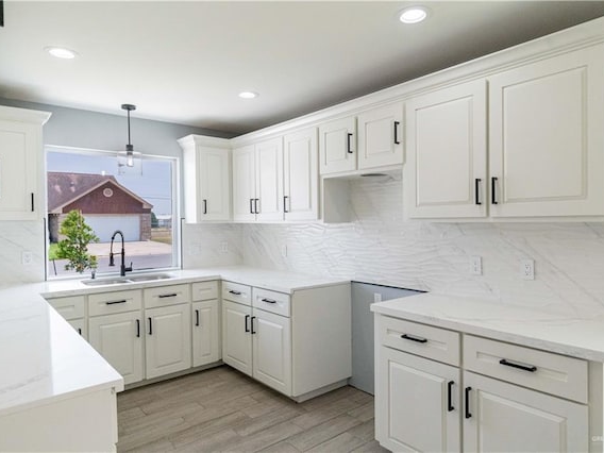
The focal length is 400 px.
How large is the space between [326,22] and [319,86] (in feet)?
3.35

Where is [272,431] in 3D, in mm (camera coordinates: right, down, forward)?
(-197, 1394, 2760)

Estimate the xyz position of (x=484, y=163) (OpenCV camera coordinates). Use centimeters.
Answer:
(98, -34, 214)

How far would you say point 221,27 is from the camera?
2176 millimetres

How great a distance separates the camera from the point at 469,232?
259 centimetres

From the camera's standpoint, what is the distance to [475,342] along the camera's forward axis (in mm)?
1935

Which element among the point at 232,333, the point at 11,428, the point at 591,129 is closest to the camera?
the point at 11,428

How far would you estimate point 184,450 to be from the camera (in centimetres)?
255

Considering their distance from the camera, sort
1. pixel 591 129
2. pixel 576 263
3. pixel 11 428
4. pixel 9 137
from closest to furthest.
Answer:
pixel 11 428
pixel 591 129
pixel 576 263
pixel 9 137

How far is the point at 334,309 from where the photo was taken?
131 inches

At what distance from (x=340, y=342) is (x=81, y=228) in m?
2.50

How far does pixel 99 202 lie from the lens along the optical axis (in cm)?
396

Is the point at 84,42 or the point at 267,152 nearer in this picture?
the point at 84,42

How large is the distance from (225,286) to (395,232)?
1.70 m

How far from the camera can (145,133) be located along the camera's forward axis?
413 cm

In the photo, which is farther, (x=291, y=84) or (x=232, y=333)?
(x=232, y=333)

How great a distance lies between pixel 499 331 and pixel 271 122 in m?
3.19

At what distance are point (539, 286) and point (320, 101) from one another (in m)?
2.26

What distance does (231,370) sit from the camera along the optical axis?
12.8ft

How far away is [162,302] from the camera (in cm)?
360

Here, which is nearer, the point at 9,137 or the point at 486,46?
the point at 486,46

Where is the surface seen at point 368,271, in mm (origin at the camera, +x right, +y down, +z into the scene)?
(545, 370, 3295)

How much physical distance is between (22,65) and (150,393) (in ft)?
8.59
